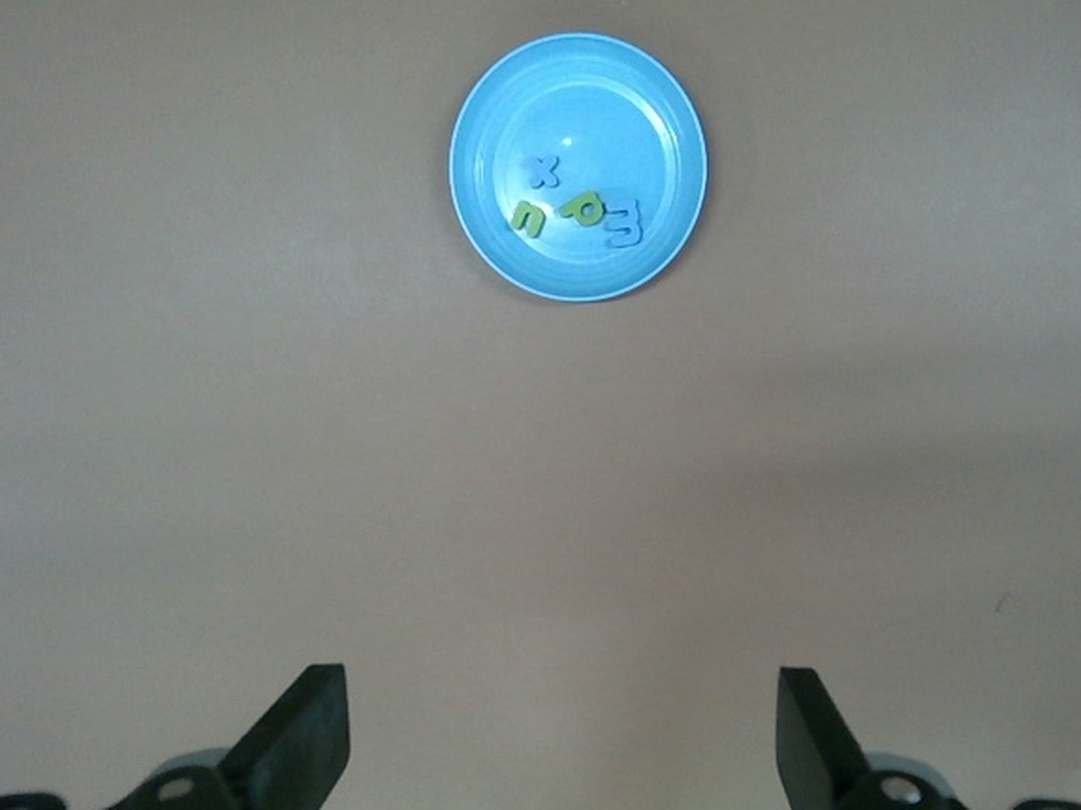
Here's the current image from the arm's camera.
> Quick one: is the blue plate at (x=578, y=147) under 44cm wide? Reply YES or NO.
YES
